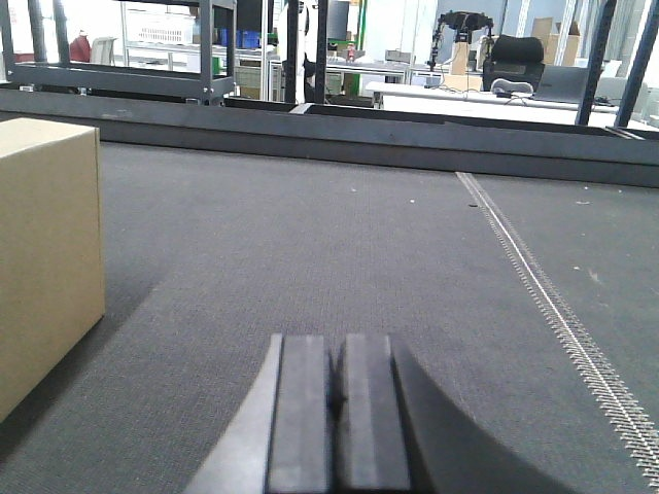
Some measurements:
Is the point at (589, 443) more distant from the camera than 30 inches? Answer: No
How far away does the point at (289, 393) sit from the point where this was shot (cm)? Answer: Roughly 9.1 centimetres
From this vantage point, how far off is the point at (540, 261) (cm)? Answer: Roughly 57.7 centimetres
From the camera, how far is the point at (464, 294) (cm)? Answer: Roughly 49.1 centimetres
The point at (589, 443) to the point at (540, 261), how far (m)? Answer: Roughly 0.289 metres
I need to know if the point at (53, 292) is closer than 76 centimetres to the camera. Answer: Yes
